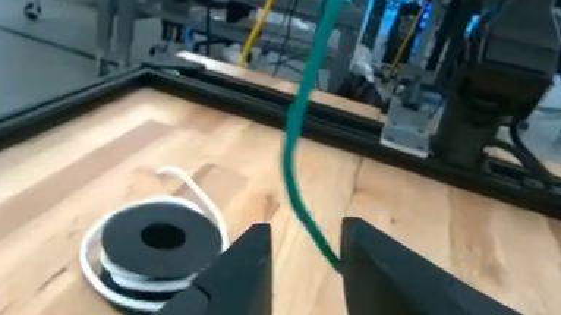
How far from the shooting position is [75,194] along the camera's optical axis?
340 mm

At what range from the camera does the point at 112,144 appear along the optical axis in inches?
16.56

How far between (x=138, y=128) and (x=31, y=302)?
239 millimetres

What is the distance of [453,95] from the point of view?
49.0 cm

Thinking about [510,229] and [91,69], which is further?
[91,69]

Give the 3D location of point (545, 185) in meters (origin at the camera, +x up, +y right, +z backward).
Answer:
(-0.028, 0.268, -0.490)

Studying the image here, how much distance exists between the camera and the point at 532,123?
3599 millimetres

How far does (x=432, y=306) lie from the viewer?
2.60 inches

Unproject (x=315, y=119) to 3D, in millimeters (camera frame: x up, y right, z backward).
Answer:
(43, 39, -538)

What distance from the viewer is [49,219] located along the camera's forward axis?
310 mm

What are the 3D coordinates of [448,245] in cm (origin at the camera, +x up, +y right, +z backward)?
(-7.2, 13.8, -39.6)

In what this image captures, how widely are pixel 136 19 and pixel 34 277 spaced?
2461 mm

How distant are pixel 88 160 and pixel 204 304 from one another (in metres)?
0.354

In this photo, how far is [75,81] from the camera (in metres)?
2.428

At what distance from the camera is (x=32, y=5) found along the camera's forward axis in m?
3.375

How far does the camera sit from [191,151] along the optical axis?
440mm

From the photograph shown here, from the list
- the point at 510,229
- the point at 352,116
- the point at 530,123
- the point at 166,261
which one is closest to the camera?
the point at 166,261

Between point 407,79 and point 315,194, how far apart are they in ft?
0.975

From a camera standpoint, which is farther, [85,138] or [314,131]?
[314,131]

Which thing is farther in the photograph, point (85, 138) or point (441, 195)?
point (441, 195)

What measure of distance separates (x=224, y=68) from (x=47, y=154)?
1.161 ft

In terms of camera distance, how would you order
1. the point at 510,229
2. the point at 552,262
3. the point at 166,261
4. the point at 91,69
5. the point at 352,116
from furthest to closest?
the point at 91,69 → the point at 352,116 → the point at 510,229 → the point at 552,262 → the point at 166,261

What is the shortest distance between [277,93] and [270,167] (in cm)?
16.6
